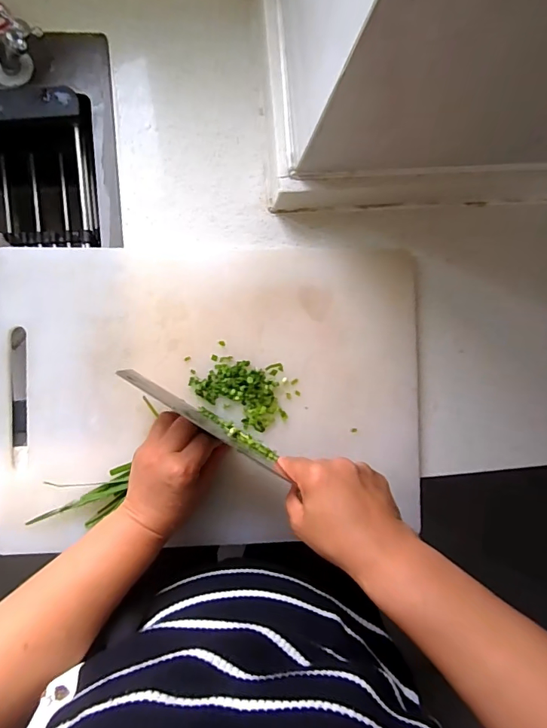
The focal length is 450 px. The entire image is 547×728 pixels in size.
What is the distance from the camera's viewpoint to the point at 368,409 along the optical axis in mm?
505

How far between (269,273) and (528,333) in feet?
1.028

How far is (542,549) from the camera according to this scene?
133.4 cm

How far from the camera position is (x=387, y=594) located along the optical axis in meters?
0.321

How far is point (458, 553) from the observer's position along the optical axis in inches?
56.71

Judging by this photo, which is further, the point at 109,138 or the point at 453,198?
the point at 453,198

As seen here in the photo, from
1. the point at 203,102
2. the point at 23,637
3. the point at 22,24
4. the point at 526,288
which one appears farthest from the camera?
the point at 526,288

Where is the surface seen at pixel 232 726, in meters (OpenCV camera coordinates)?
(-0.021, 0.177, 0.214)

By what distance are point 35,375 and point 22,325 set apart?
0.052 metres

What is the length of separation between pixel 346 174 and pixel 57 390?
364 mm

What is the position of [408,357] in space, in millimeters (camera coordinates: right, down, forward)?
(147, -6, 517)

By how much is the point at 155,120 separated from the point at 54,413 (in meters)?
0.333

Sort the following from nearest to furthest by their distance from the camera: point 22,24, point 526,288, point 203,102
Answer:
point 22,24
point 203,102
point 526,288

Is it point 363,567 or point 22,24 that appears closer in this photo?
point 363,567

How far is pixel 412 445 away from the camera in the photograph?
514 mm

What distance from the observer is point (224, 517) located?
470mm

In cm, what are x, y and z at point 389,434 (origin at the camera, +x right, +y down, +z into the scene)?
(12.5, 7.8, 50.8)

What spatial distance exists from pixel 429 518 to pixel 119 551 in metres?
1.307

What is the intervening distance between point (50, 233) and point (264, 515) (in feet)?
1.357

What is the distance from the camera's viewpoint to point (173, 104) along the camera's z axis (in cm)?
50.1

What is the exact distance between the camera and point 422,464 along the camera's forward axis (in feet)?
1.700

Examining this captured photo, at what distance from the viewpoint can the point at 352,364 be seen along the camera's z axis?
19.75 inches

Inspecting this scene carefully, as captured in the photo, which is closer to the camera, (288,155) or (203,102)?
(288,155)
